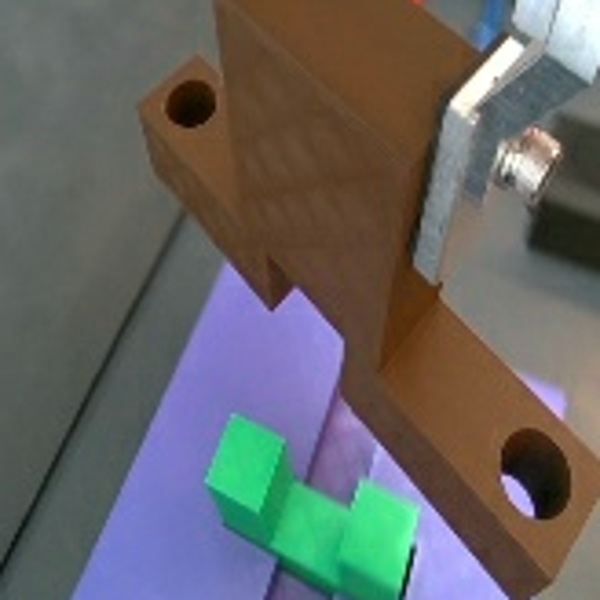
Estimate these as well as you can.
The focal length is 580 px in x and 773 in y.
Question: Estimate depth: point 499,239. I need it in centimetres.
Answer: Estimated at 46.0 centimetres.

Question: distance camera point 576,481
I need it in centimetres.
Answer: Maybe 16.7 centimetres.

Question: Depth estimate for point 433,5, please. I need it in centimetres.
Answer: Depth: 58.3 centimetres.

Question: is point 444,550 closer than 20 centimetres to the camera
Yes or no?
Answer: No.

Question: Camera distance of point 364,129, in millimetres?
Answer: I'd say 122 millimetres.

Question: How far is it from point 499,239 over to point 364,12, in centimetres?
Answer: Approximately 35.6 centimetres.

